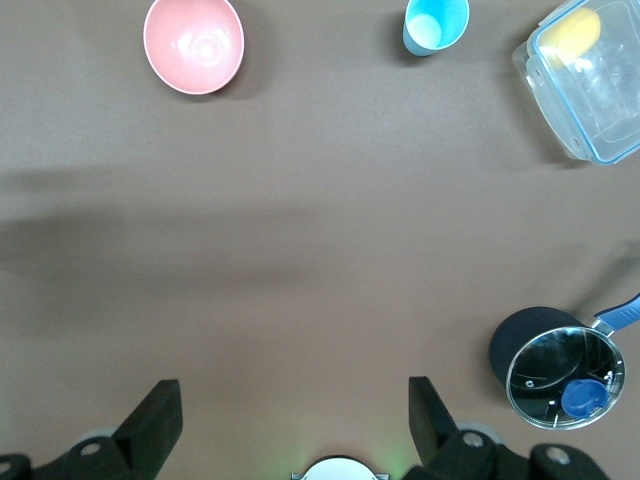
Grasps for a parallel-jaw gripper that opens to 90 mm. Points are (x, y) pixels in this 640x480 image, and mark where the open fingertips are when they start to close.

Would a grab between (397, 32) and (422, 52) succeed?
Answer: No

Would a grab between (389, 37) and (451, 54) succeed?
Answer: No

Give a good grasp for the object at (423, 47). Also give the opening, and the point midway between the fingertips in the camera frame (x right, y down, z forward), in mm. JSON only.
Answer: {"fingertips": [[409, 56], [421, 38]], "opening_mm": 27, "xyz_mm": [125, -262, 518]}

